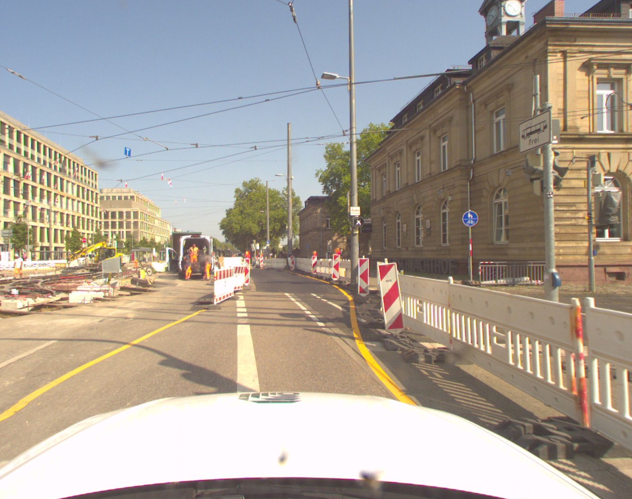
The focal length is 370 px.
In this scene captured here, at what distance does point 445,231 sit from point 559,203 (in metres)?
7.56

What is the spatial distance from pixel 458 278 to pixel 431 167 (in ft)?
27.9

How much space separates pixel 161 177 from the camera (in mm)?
16232

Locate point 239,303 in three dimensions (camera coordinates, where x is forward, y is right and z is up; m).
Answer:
(10.52, -2.26, -1.54)

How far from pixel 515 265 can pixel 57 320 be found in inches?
622

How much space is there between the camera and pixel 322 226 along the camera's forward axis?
63.9 m

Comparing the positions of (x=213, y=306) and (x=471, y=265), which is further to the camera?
(x=471, y=265)

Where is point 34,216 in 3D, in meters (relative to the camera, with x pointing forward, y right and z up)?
(63.44, -53.28, 6.25)

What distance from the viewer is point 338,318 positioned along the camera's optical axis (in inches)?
334

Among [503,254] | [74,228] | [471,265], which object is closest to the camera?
[503,254]

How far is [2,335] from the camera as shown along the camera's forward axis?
6.12 m

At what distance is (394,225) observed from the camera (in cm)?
3045

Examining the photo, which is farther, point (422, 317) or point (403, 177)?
point (403, 177)

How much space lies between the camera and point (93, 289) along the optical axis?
1562 cm

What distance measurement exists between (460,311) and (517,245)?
14.9 metres

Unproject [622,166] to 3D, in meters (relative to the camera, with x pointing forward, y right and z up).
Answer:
(16.87, 12.06, 3.30)

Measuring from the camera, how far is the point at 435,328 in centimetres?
586

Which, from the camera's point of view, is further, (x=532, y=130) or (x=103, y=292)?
(x=103, y=292)

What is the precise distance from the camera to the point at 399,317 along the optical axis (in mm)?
6083

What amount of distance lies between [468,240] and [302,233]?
176 ft

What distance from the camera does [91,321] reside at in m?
7.50

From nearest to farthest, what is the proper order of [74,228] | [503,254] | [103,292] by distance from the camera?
[103,292]
[503,254]
[74,228]

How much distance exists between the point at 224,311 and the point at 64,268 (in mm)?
40765
